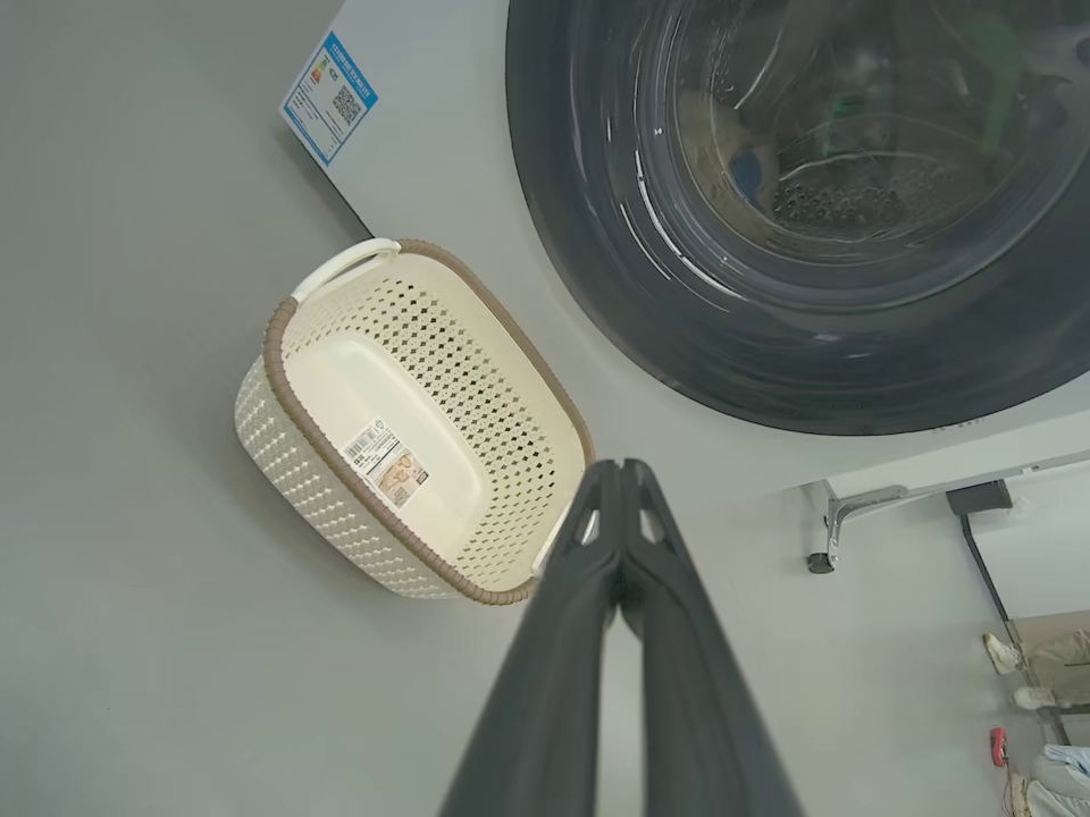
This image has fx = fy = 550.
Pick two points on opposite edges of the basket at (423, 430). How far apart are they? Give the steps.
Actual span ≈ 24.9 cm
Edge pixels: (317, 530), (525, 335)
Span in the image = √((525 - 317)² + (530 - 335)²) = 285 px
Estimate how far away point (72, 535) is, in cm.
35.5
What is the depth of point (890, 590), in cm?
175.1
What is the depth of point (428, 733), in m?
0.486
